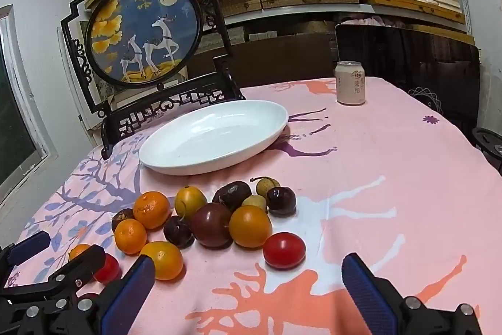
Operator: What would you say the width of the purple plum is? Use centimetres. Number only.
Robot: 3.4
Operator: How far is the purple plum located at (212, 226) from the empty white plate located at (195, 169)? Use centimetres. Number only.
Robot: 10.4
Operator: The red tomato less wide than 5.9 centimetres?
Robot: yes
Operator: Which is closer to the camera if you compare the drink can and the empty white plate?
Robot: empty white plate
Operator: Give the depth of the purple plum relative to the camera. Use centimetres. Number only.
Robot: 19.1
